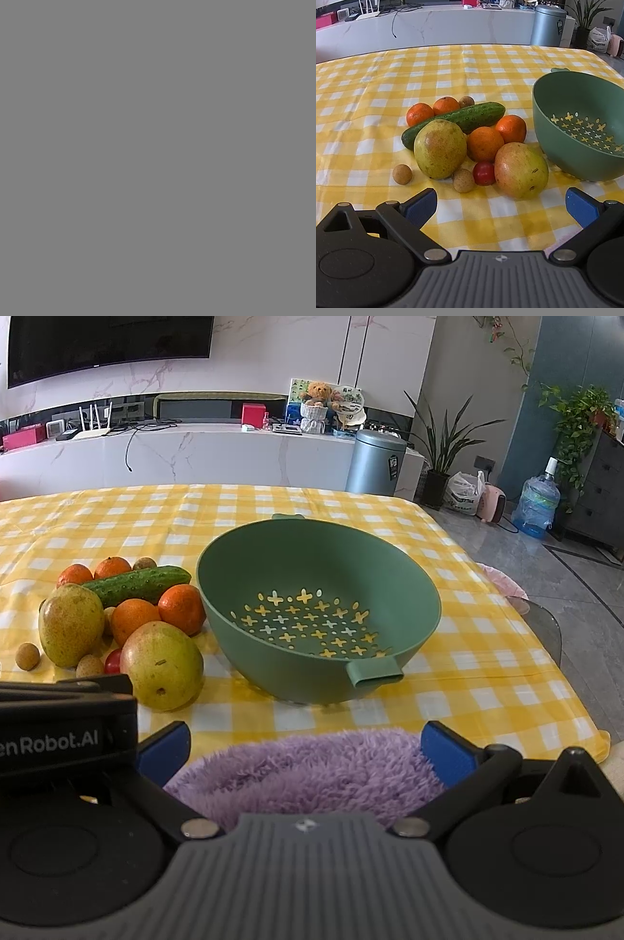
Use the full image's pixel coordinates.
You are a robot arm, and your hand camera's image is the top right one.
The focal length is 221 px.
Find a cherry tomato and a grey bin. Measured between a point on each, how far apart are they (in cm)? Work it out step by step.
Cherry tomato: pixel (484, 173), depth ≈ 25.7 cm
Grey bin: pixel (547, 25), depth ≈ 149.0 cm
Difference across the image ≈ 96.4 cm
Depth difference = 149.0 - 25.7 = 123.3 cm
Distance = √(difference across the image² + depth difference²) = √(96.4² + 123.3²) = 156.5 cm
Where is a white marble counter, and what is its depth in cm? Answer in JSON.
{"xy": [440, 23], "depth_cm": 151.7}
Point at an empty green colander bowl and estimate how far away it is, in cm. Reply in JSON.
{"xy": [594, 124], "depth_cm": 37.6}
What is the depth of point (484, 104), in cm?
33.0
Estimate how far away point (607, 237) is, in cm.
7.1
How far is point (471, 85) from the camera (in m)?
0.435
